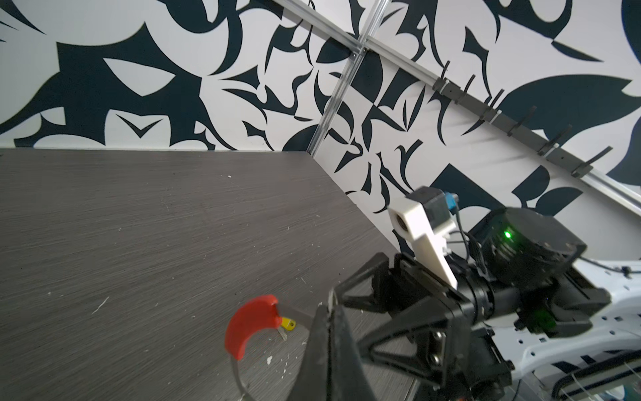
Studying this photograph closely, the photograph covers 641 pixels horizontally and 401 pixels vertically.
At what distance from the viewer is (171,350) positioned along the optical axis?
0.317m

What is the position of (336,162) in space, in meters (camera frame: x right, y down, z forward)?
(0.072, -0.151, 0.944)

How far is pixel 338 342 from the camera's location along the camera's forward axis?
0.073 meters

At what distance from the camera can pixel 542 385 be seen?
581mm

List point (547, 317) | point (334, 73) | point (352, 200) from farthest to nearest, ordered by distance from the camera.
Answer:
point (352, 200)
point (334, 73)
point (547, 317)

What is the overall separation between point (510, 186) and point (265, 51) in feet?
2.432

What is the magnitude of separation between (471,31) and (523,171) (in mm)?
382

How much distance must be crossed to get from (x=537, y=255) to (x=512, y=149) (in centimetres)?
51.6

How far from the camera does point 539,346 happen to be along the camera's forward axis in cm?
34.5

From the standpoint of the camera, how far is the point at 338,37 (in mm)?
696

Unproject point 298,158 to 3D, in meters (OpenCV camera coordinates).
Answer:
(-0.085, -0.158, 0.886)

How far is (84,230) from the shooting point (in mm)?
372

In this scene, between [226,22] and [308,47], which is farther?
[308,47]

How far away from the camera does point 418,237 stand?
198 mm

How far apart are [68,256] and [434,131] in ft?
2.758

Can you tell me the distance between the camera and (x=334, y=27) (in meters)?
0.663

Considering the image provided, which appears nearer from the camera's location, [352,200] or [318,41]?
[318,41]

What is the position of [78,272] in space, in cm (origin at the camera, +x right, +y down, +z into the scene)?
(-33.9, 9.4, 33.1)

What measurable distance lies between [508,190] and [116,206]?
0.889m

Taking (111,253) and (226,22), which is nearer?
(111,253)

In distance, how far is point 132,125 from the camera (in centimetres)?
52.5

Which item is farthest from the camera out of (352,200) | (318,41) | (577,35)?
(352,200)

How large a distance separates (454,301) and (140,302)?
407mm
